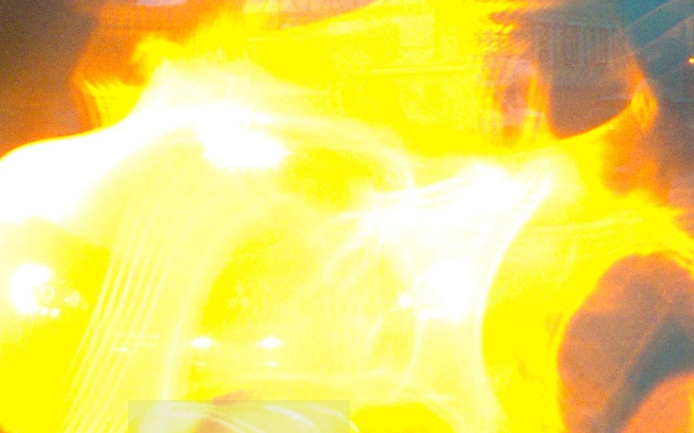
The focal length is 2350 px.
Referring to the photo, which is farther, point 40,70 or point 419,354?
point 40,70

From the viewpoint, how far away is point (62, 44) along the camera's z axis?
35.7 m

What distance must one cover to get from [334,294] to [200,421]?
57 centimetres

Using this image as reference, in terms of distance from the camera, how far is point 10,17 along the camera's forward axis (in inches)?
1364

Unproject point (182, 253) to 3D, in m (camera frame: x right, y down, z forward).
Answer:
(-0.51, 0.11, 7.26)

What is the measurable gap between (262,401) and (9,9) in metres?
28.1

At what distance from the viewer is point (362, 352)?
723cm

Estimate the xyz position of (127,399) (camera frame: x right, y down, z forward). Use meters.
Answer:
(-0.68, 0.56, 7.22)

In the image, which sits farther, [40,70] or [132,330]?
[40,70]

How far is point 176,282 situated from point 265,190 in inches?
16.0

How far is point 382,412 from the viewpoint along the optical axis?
23.6ft

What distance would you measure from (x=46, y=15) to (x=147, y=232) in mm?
28499

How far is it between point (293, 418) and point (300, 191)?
713 millimetres

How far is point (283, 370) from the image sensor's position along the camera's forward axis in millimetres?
7233

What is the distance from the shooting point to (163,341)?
23.8 ft

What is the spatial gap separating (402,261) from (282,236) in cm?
38

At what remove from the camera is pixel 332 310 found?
728cm

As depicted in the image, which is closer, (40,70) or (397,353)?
(397,353)

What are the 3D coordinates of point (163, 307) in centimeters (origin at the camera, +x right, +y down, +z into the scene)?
(-57, 28, 728)

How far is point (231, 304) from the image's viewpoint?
7.26 metres

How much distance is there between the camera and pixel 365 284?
289 inches
